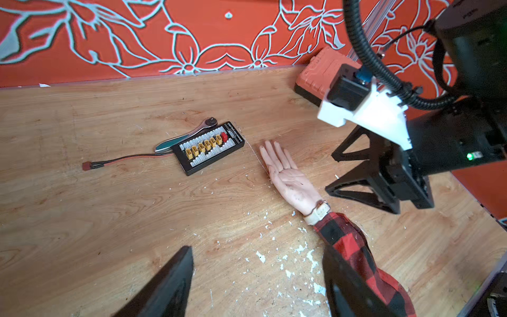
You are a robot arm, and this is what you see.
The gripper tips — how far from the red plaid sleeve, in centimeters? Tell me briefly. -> Around 27.0 centimetres to the red plaid sleeve.
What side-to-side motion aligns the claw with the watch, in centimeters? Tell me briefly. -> Approximately 11.7 centimetres to the right.
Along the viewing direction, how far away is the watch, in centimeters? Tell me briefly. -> It's roughly 32.9 centimetres from the lens.
